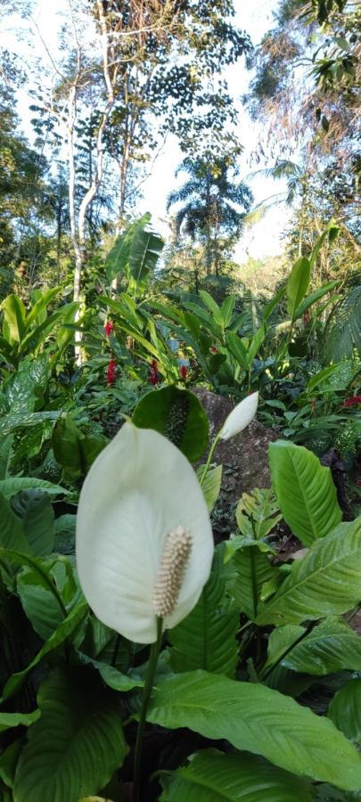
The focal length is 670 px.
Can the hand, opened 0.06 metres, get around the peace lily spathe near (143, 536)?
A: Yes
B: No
B
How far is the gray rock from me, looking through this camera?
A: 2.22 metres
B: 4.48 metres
A
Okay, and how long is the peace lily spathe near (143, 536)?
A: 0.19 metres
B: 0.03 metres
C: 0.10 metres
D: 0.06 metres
A
